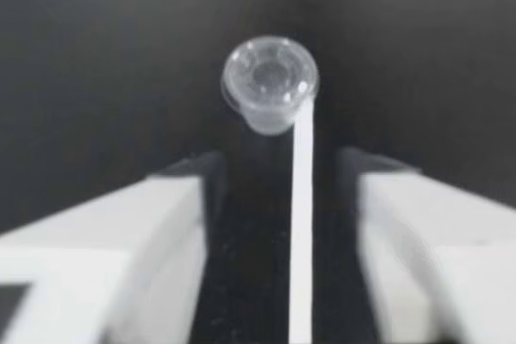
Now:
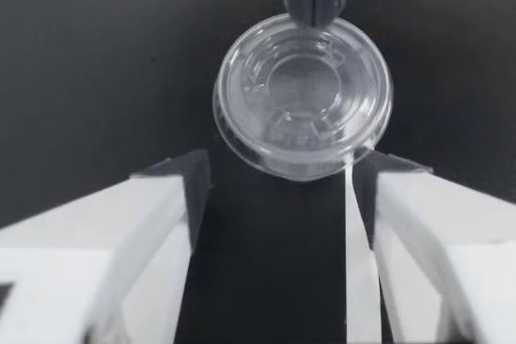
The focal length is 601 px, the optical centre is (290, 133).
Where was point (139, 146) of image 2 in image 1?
[180, 113]
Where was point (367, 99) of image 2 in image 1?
[303, 80]
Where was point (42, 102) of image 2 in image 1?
[124, 90]
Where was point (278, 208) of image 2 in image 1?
[257, 145]
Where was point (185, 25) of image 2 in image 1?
[206, 51]
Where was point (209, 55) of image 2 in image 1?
[219, 67]
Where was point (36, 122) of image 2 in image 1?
[121, 100]
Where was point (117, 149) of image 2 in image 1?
[167, 115]
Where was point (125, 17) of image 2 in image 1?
[171, 45]
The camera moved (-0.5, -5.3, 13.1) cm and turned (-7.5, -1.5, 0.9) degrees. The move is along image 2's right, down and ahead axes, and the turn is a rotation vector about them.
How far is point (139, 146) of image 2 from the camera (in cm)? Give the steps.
In image 1: (180, 113)
Lens distortion: small
Without the rotation = (180, 113) rotated by (7.5, 1.5, -0.9) degrees = (194, 35)
Disparity in y = 35 − 146 = -111 px
Pixels from centre = 35 − 133 = -98 px
Depth = (focal length × move down − pixels from centre × move ahead) / disparity = (601 × (-5.3) − (-98) × 13.1) / (-111) = (-3185.3 − (-1283.8)) / (-111) = -1901.5 / (-111) = 17.1 cm
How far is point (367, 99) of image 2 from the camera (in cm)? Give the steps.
In image 1: (303, 80)
Lens distortion: small
Without the rotation = (303, 80) rotated by (7.5, 1.5, -0.9) degrees = (318, -1)
Disparity in y = -1 − 99 = -100 px
Pixels from centre = -1 − 133 = -134 px
Depth = (focal length × move down − pixels from centre × move ahead) / disparity = (601 × (-5.3) − (-134) × 13.1) / (-100) = (-3185.3 − (-1755.4)) / (-100) = -1429.9 / (-100) = 14.3 cm
